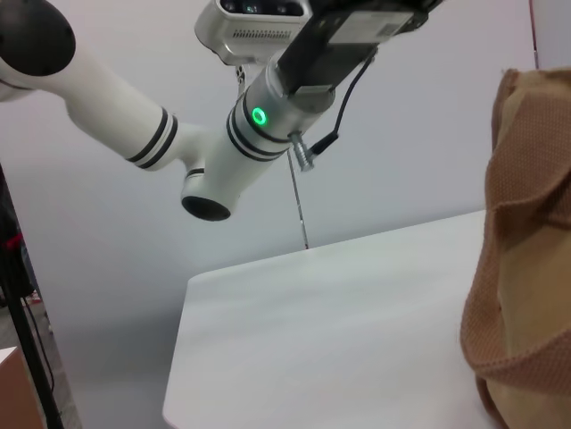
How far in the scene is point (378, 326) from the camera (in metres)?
0.52

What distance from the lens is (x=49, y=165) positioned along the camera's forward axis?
2.528ft

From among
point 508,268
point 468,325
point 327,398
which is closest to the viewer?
point 468,325

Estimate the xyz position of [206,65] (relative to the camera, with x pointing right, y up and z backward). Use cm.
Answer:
(-12.5, 22.1, -79.9)

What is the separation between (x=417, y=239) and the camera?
779mm

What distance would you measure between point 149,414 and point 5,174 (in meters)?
0.42

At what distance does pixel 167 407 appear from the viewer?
44.5cm

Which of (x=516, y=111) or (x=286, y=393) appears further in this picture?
(x=286, y=393)

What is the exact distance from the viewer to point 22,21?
0.40 m

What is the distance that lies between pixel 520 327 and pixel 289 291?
42.0cm

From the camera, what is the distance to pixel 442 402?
38.1cm

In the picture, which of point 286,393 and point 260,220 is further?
point 260,220

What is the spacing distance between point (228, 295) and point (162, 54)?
1.201 feet

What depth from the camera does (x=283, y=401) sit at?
42.0cm

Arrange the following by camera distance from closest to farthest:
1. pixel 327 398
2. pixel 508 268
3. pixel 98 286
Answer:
pixel 508 268, pixel 327 398, pixel 98 286

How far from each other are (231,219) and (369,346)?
0.40 meters

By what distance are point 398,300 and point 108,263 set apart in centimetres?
45.1

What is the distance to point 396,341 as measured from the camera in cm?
48.1

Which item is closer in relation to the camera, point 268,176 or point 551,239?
point 551,239

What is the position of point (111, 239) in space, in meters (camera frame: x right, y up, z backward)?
(-0.265, -0.036, -0.800)

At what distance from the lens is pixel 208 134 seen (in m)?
0.53

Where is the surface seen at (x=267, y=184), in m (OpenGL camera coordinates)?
(-0.037, 0.048, -0.827)

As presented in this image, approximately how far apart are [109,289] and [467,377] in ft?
1.88
